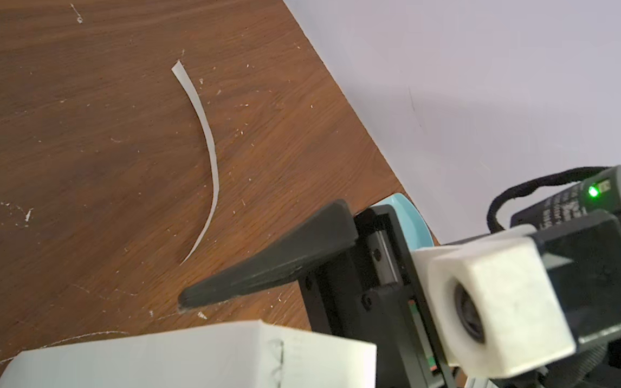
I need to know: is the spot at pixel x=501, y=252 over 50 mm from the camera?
yep
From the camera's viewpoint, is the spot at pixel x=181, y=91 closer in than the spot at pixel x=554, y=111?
yep
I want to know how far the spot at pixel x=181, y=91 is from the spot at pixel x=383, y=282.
334 mm
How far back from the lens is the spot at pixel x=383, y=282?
170 mm
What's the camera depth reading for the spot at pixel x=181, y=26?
447 mm
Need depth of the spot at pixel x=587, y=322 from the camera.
90 mm
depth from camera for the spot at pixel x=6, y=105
305 mm
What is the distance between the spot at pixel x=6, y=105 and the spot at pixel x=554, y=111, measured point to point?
595 mm
